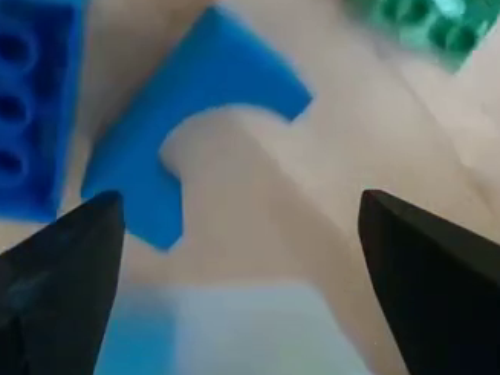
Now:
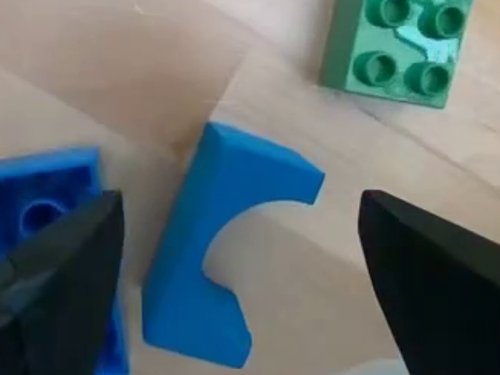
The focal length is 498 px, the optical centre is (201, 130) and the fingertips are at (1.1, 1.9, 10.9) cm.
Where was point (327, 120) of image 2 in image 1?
[335, 42]
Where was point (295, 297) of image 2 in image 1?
[238, 203]
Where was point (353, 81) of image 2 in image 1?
[378, 12]
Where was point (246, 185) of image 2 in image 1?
[229, 82]
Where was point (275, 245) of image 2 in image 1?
[236, 149]
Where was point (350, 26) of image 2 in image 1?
out of view
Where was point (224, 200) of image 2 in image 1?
[201, 89]
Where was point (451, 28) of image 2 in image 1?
out of view
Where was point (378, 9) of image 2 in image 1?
out of view
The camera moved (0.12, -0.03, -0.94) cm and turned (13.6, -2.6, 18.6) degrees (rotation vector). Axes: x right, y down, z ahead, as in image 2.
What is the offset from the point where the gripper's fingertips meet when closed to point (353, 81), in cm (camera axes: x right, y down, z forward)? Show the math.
Match in image 1: (378, 12)
Lens distortion: small
Corrected for the turn = (378, 12) rotated by (-13.6, 2.6, -18.6) degrees = (369, 77)
Shift in x = 369 − 353 = 16 px
Pixels from centre = 369 − 201 = 168 px
Depth = (focal length × move right − pixels from centre × move ahead) ÷ shift = (498 × 0.12 − 168 × (-0.94)) ÷ 16 = (59.76 − (-157.92)) ÷ 16 = 217.68 ÷ 16 = 13.6 cm
Right of the camera = (x − centre x) × depth ÷ focal length = (353 − 201) × 13.6 ÷ 498 = 4.2 cm
Down from the camera = (y − centre y) × depth ÷ focal length = (81 − 130) × 13.6 ÷ 498 = -1.3 cm
Offset = (right, down, depth) − fingertips = (4.2, -1.3, 13.6) − (1.1, 1.9, 10.9) = (3.1, -3.2, 2.7) cm
If I closed now, would that point be between the fingertips? no
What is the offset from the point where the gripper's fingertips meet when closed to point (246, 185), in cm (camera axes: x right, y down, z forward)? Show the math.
Match in image 1: (229, 82)
Lens distortion: small
Corrected for the turn = (229, 82) rotated by (-13.6, 2.6, -18.6) degrees = (254, 189)
Shift in x = 254 − 246 = 8 px, too small to triangulate
Depth by eye ≈ 13.0 cm
Right of the camera = (x − centre x) × depth ÷ focal length = (246 − 201) × 13.0 ÷ 498 = 1.2 cm
Down from the camera = (y − centre y) × depth ÷ focal length = (185 − 130) × 13.0 ÷ 498 = 1.4 cm
Offset = (right, down, depth) − fingertips = (1.2, 1.4, 13.0) − (1.1, 1.9, 10.9) = (0.1, -0.5, 2.1) cm
If I closed now, would that point be between the fingertips? no
